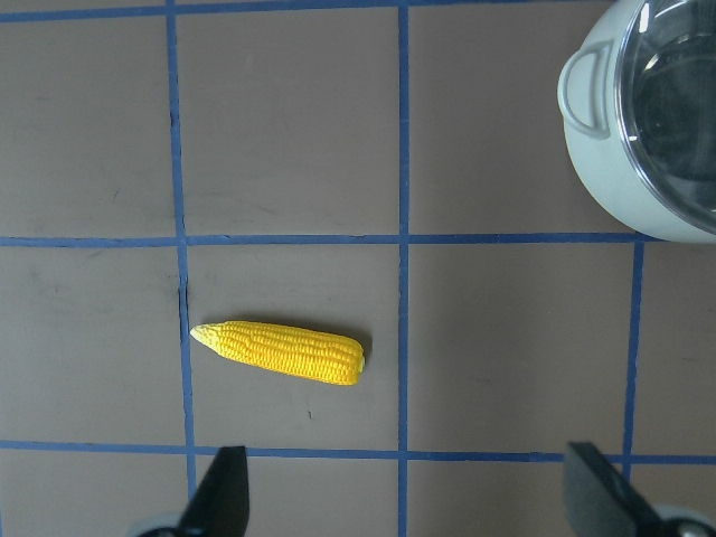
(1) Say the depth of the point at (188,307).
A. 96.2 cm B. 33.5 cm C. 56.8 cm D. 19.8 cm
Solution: C.
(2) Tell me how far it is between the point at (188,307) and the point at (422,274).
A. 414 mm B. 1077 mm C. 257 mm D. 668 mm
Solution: C.
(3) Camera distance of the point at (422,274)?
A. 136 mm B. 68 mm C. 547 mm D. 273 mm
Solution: C.
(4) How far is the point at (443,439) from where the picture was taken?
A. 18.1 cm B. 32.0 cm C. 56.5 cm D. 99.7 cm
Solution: C.
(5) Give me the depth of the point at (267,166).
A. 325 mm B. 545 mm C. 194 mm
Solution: B.
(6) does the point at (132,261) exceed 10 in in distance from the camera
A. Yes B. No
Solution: A.
